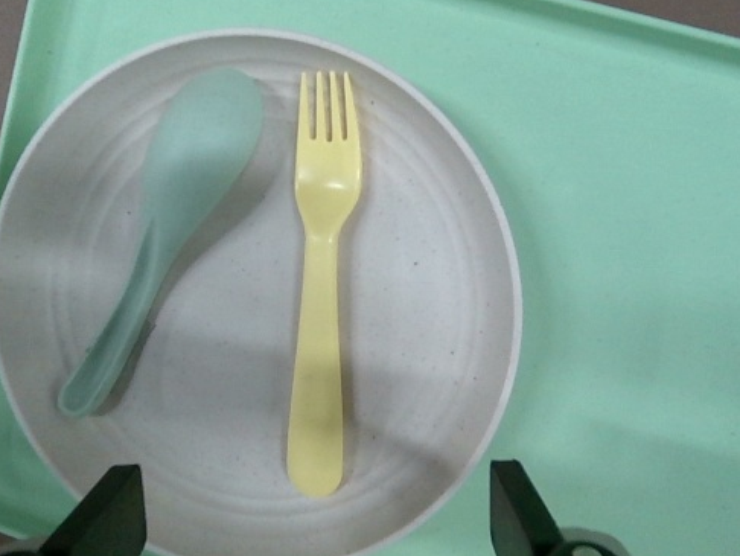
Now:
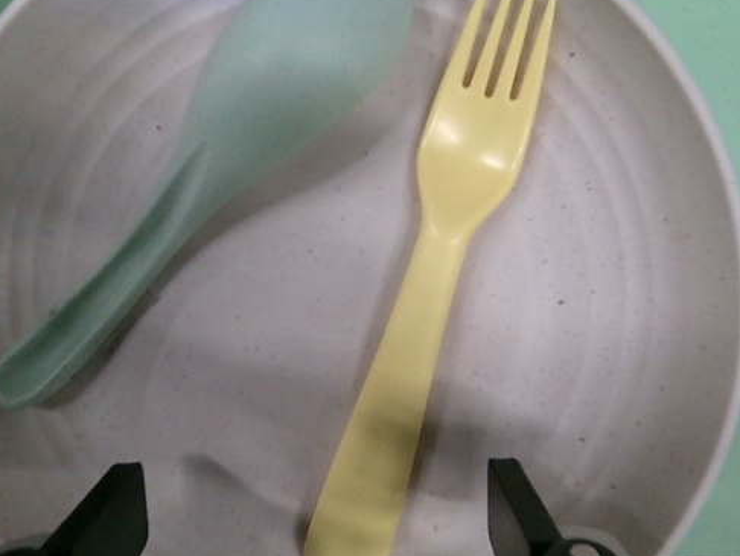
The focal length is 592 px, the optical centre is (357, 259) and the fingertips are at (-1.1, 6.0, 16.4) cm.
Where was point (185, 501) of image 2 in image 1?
[204, 458]
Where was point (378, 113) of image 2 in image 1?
[265, 168]
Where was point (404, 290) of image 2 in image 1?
[305, 281]
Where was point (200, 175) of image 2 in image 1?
[157, 240]
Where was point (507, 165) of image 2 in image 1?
[350, 184]
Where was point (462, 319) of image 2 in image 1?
[353, 290]
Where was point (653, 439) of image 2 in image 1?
[490, 339]
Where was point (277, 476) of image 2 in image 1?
[260, 425]
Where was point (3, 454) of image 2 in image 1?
[79, 451]
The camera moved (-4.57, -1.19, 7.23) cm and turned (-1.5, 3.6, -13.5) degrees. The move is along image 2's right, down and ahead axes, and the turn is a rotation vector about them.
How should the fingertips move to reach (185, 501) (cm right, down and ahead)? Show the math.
In image 1: (204, 458)
Lens distortion: small
Corrected for the turn = (204, 458) rotated by (1.5, -3.6, 13.5) degrees = (124, 399)
Shift in y = 399 − 501 = -102 px
Pixels from centre = 399 − 259 = 140 px
Depth = (focal length × move down − pixels from centre × move ahead) / shift = (592 × (-1.19) − 140 × 7.23) / (-102) = (-704.48 − 1012.2) / (-102) = -1716.68 / (-102) = 16.8 cm
Right of the camera = (x − centre x) × depth / focal length = (185 − 357) × 16.8 / 592 = -4.9 cm
Down from the camera = (y − centre y) × depth / focal length = (501 − 259) × 16.8 / 592 = 6.9 cm
Offset = (right, down, depth) − fingertips = (-4.9, 6.9, 16.8) − (-1.1, 6.0, 16.4) = (-3.8, 0.9, 0.4) cm
Between the fingers? maybe
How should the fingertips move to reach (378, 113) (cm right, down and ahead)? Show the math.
In image 1: (265, 168)
Lens distortion: small
Corrected for the turn = (265, 168) rotated by (1.5, -3.6, 13.5) degrees = (252, 127)
Shift in x = 252 − 378 = -126 px
Pixels from centre = 252 − 357 = -105 px
Depth = (focal length × move right − pixels from centre × move ahead) / shift = (592 × (-4.57) − (-105) × 7.23) / (-126) = (-2705.44 − (-759.15)) / (-126) = -1946.29 / (-126) = 15.4 cm
Right of the camera = (x − centre x) × depth / focal length = (378 − 357) × 15.4 / 592 = 0.5 cm
Down from the camera = (y − centre y) × depth / focal length = (113 − 259) × 15.4 / 592 = -3.8 cm
Offset = (right, down, depth) − fingertips = (0.5, -3.8, 15.4) − (-1.1, 6.0, 16.4) = (1.6, -9.8, -1.0) cm
Between the fingers? no
